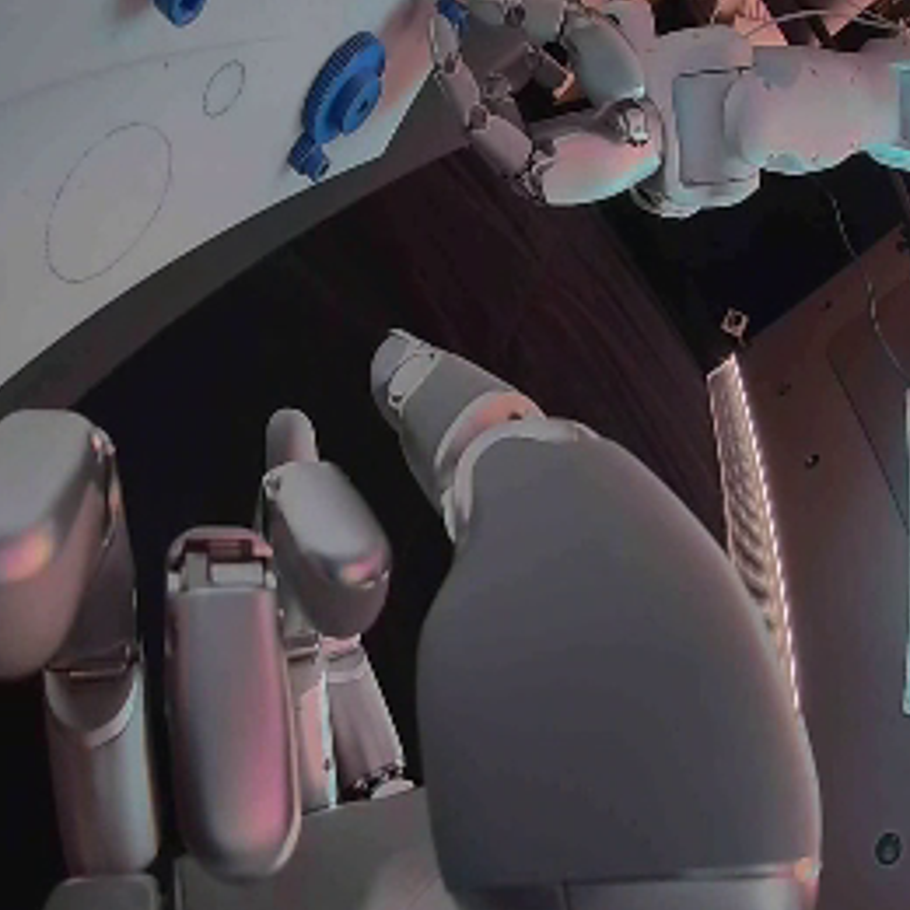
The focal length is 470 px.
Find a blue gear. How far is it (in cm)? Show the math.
Pixel: (341, 99)
Endpoints: (294, 168), (379, 40)
Apparent size = √((379 - 294)² + (168 - 40)²) = 154 px
True size ≈ 8.0 cm
Distance = focal length × true size / apparent size = 470 × 8.0 / 154 = 24.4 cm
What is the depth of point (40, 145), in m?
0.10
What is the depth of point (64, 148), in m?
0.11
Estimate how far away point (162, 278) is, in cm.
25.5
